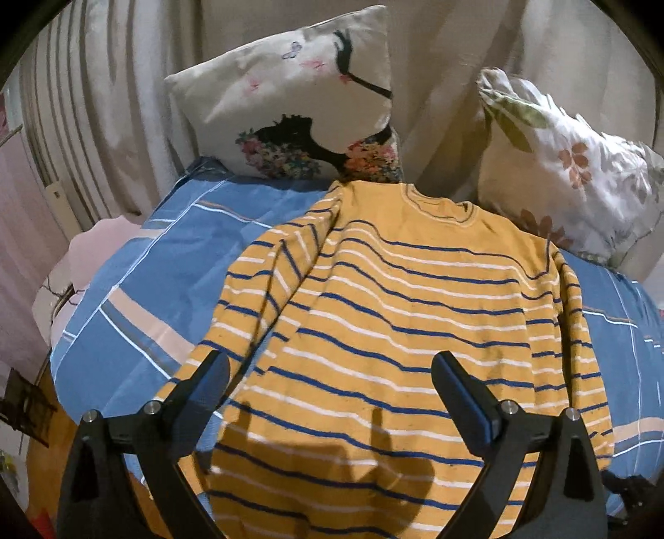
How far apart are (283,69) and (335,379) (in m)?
0.37

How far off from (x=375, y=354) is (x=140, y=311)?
27.7 cm

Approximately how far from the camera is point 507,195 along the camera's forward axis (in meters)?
0.34

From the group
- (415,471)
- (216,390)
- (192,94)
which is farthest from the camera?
(192,94)

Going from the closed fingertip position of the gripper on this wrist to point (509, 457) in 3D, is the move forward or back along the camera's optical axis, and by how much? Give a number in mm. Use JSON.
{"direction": "back", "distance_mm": 87}

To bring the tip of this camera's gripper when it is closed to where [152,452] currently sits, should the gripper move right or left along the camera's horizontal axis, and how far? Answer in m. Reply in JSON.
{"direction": "left", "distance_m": 0.049}

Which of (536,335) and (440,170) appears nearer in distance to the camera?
(536,335)

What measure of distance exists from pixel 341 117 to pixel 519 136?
0.860 ft

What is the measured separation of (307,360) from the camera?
0.20 m

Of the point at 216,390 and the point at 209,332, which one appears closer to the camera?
the point at 216,390

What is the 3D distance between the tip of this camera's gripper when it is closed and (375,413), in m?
0.10

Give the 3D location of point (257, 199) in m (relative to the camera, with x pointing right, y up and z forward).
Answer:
(-0.118, 0.129, 0.387)

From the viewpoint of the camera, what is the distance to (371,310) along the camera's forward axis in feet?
0.80

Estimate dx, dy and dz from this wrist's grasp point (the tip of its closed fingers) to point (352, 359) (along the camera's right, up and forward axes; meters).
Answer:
(0.020, -0.035, 0.081)

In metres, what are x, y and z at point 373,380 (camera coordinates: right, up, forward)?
(0.037, -0.087, 0.204)

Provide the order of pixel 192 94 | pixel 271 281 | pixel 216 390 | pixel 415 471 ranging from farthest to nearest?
pixel 192 94 > pixel 271 281 > pixel 415 471 > pixel 216 390

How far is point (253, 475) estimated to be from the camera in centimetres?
14.6

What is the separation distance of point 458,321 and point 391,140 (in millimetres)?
286

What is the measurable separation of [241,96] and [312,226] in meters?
0.23

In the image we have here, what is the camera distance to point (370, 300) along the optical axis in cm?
25.0

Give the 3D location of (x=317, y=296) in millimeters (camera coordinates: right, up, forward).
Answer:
(-13, -18, 266)

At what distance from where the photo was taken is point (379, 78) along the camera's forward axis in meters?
0.25

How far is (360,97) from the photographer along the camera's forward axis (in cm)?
26.9

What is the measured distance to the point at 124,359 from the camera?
209 mm

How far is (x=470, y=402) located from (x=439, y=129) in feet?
1.36

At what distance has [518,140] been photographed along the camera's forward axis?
0.829 feet

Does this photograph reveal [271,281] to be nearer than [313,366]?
No
